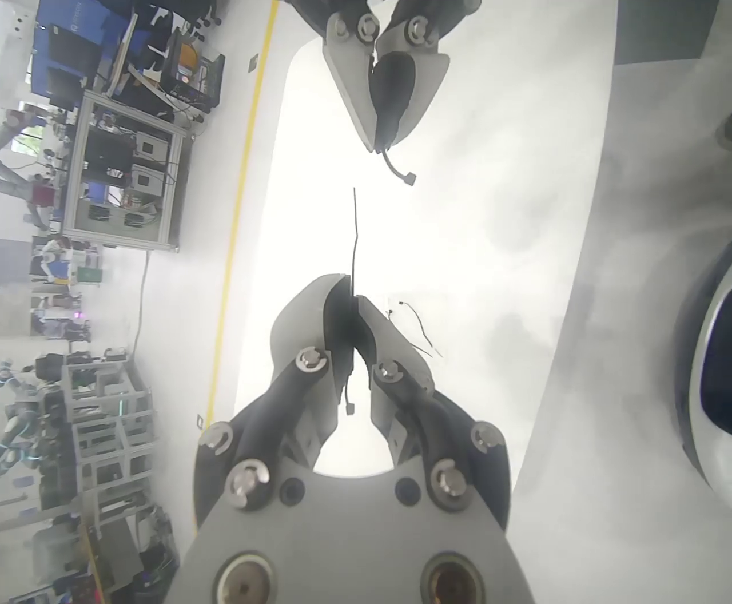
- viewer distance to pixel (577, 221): 26.7 cm
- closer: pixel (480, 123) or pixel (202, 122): Pixel (480, 123)
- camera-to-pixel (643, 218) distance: 68.1 cm
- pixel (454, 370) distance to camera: 34.0 cm
